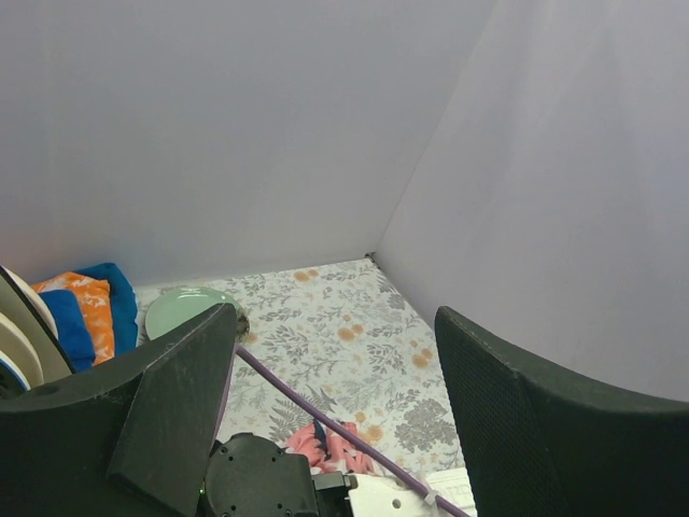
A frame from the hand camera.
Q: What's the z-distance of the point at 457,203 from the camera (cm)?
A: approximately 103.9 centimeters
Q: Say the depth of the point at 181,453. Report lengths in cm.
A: approximately 9.9 centimeters
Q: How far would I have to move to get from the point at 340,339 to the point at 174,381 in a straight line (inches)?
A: approximately 34.1 inches
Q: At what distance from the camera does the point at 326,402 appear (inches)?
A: approximately 31.7 inches
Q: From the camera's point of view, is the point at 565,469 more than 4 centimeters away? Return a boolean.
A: true
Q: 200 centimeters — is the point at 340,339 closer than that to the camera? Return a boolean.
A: true
